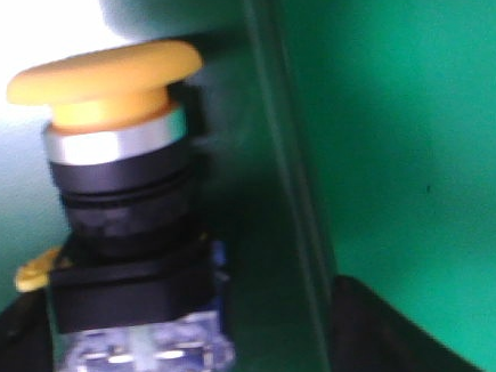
Prompt: Is the robot's tool lined up with the button @ x=121, y=244, allowing 5 centimetres of error?
Response: Yes

